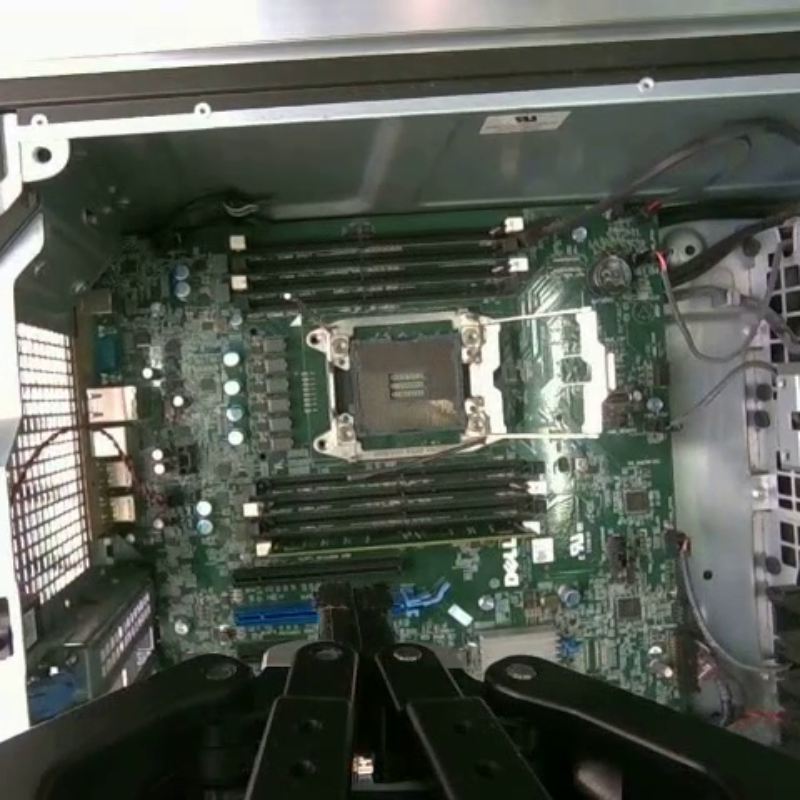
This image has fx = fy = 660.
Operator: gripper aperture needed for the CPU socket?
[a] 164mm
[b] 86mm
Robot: b
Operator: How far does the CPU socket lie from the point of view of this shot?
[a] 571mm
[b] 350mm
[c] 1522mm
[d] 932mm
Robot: b
